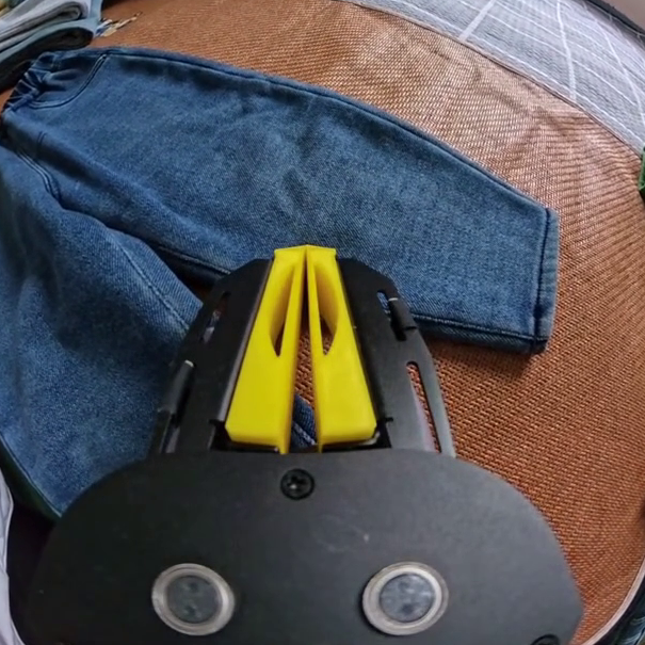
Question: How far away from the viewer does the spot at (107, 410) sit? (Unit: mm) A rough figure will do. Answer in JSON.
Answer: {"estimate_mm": 223}

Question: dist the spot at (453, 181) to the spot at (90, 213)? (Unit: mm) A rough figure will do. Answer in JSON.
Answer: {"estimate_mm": 402}

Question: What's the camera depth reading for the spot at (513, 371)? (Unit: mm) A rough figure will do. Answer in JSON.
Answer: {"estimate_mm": 276}

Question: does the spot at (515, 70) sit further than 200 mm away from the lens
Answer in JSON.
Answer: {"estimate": true}

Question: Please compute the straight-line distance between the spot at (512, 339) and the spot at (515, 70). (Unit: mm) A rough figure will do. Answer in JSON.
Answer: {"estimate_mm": 581}

